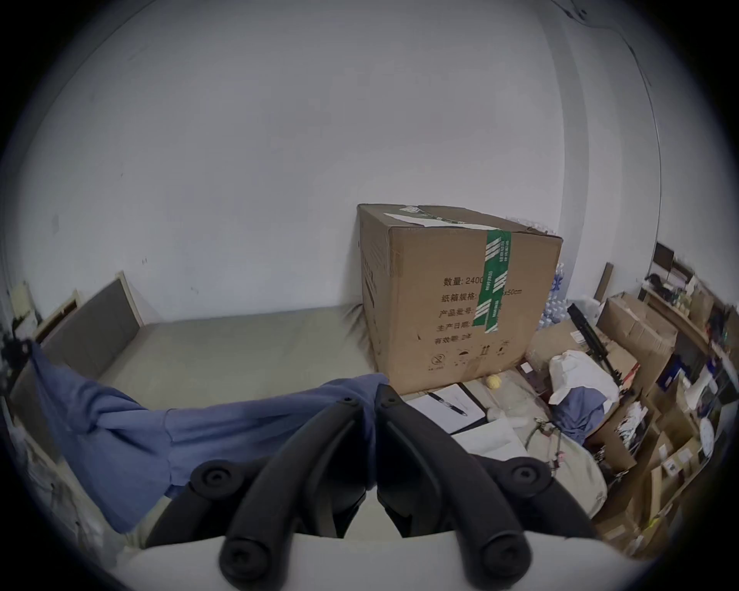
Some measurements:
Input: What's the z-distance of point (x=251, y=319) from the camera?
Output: 1.002 meters.
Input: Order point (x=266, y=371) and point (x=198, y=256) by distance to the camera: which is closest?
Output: Point (x=266, y=371).
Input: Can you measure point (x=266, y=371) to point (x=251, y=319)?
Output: 0.405 meters.
